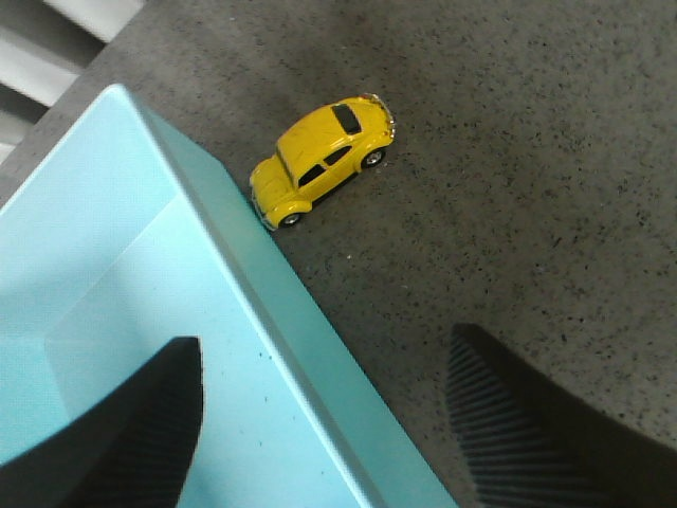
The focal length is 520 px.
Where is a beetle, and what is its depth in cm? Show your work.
Location: (323, 161)
Edge pixels: (253, 202), (386, 107)
Span in the image = √((386 - 253)² + (202 - 107)²) = 163 px
Real span ≈ 11.2 cm
Distance = focal length × real span / span in the image = 520 × 11.2 / 163 = 35.7 cm
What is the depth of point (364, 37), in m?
0.379
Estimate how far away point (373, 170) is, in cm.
34.7
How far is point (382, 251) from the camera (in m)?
0.329
